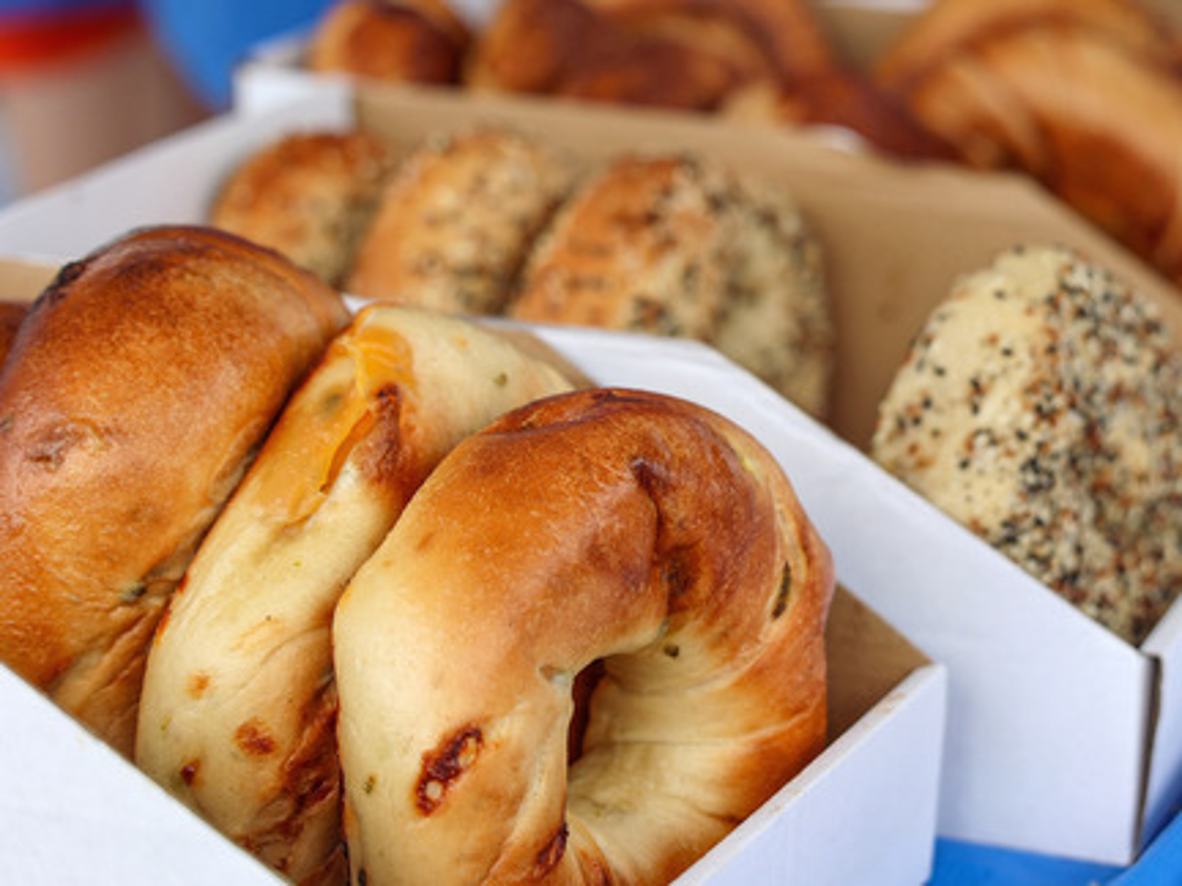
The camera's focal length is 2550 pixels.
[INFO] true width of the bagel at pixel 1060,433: 9.5 cm
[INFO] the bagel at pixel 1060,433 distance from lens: 63.9 cm
